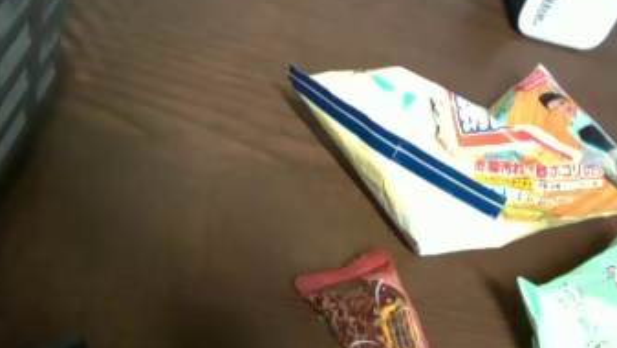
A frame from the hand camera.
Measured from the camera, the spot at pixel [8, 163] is 0.260 m away.
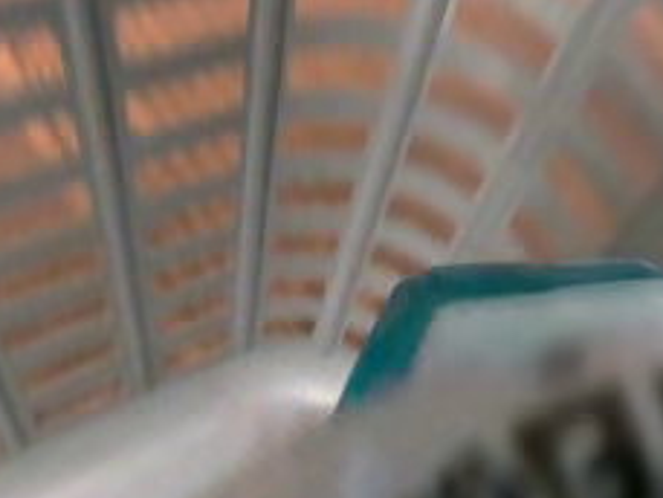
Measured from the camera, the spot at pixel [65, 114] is 0.185 m away.
